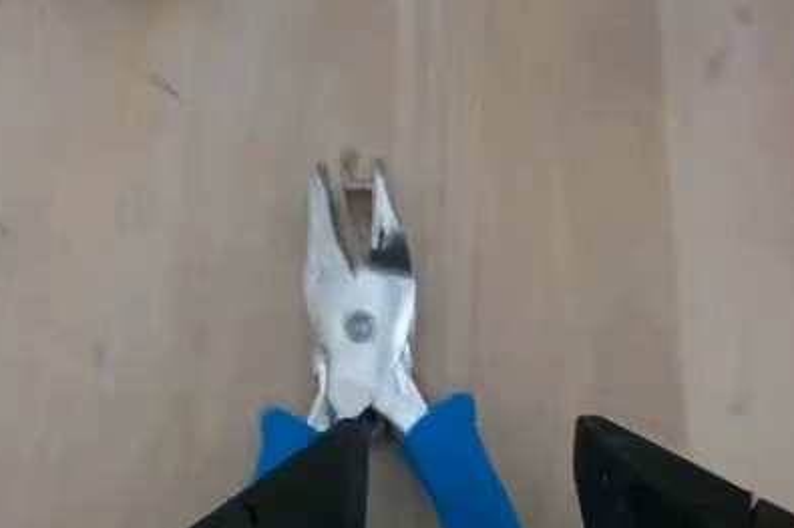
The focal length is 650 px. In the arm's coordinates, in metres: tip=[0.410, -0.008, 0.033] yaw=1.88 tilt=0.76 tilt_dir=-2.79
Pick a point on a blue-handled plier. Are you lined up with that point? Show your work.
Blue-handled plier: pixel (360, 294)
Going straight down, the gripper lands at: (467, 462)
Error right in the image ≈ -0.022 m
Error up in the image ≈ 0.036 m
Image right, in the arm's axes = (cos(yaw), sin(yaw)) = (cos(1.88), sin(1.88)) = (-0.304, 0.953)
Image up, in the arm's axes = (-sin(yaw), cos(yaw)) = (-0.953, -0.304)
Move = error right × image right + error up × image up = -0.022 × (-0.304, 0.953) + 0.036 × (-0.953, -0.304) = (-0.028, -0.032) m
Goal = tip + move = (0.410, -0.008) + (-0.028, -0.032) = (0.382, -0.040) m
Length of the move = √((-0.028)² + (-0.032)²) = 0.043 m
Lined up (within 0.02 m)? 0.043 ≥ 0.02, so no
